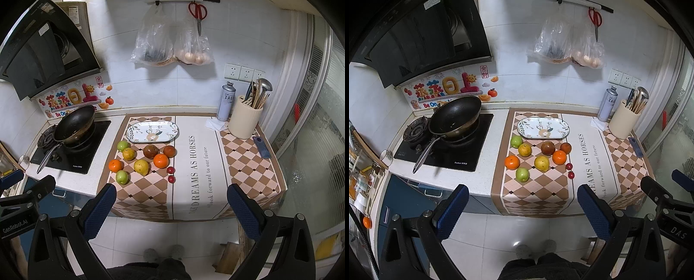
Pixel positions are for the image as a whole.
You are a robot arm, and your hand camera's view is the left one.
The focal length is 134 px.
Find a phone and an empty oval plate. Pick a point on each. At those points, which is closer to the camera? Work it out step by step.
Phone: at (261, 147), depth ≈ 61.6 cm
Empty oval plate: at (152, 132), depth ≈ 71.8 cm
Depths: 61.6 < 71.8
Answer: phone
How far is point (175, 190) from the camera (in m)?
0.505
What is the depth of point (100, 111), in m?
0.838
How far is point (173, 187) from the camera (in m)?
0.517
